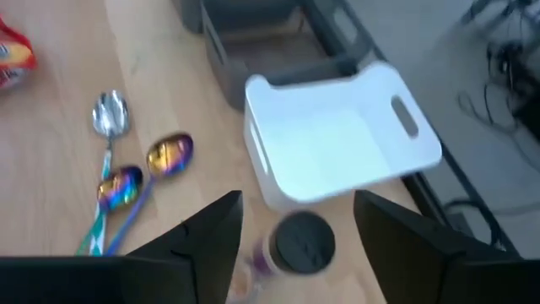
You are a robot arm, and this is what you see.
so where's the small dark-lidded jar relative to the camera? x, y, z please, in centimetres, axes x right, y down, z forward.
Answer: 2.3, 6.1, 18.6
